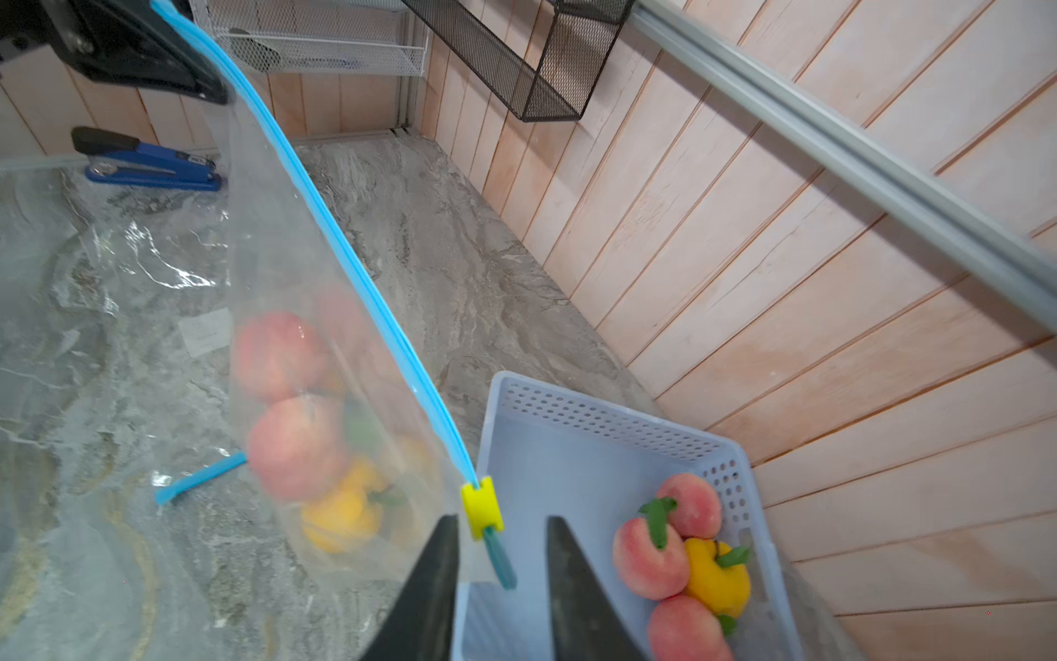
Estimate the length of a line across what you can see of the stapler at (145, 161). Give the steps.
True span ~ 5.7 cm
Edge pixels: (141, 186), (149, 144)
Apparent span = sqrt((149 - 141)**2 + (186 - 144)**2) = 43 px
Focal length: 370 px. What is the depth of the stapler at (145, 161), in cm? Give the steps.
Distance = focal length * true span / apparent span = 370 * 5.7 / 43 = 49.0 cm
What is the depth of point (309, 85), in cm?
70.7
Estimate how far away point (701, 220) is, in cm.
46.6
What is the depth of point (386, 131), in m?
0.811
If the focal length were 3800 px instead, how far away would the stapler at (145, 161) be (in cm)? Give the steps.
Distance = focal length * true span / apparent span = 3800 * 5.7 / 43 = 503.7 cm
